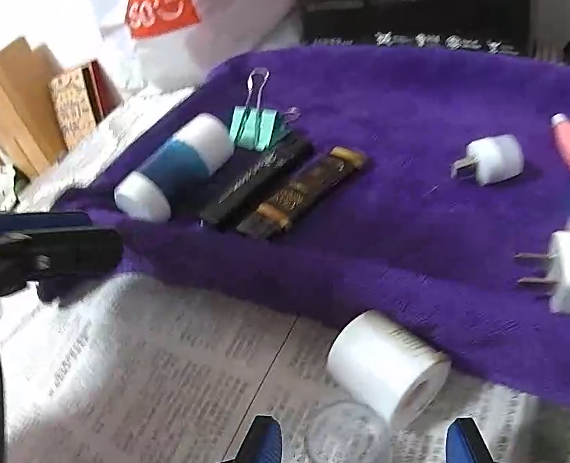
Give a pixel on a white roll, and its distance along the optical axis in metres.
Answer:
[386,366], 0.122 metres

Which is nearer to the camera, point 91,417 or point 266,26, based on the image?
point 91,417

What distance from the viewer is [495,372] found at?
0.127m

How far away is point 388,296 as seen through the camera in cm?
13.4

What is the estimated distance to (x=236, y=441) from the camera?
0.147m

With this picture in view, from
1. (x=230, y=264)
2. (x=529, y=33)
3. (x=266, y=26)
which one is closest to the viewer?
(x=230, y=264)

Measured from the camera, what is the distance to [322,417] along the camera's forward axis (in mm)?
144

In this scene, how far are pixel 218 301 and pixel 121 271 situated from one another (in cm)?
7.7

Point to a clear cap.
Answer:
(347, 447)

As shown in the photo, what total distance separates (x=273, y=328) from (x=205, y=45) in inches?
12.16

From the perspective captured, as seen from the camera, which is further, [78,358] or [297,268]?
[78,358]

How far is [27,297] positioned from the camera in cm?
26.3

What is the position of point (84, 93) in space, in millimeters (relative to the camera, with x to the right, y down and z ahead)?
(-385, -274, 724)

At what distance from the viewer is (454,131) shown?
24.4 centimetres

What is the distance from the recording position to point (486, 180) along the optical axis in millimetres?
194

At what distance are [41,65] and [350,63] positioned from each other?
75.4 cm

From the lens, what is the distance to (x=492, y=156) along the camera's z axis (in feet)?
0.620

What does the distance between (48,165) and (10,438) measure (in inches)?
31.12

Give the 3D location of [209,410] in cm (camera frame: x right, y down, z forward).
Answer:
(-3.3, 7.0, 16.1)
